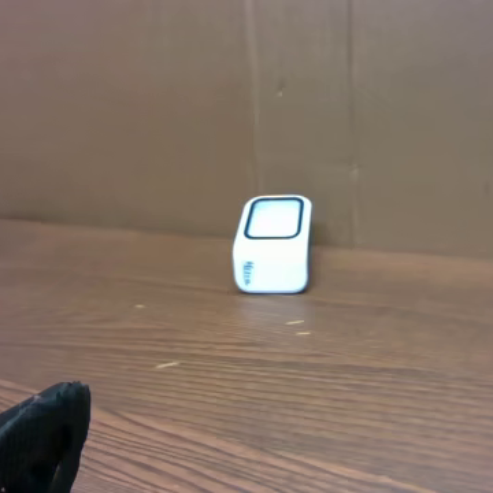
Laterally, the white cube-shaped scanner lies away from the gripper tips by 0.037 m left.
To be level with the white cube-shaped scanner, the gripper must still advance 0.417 m.
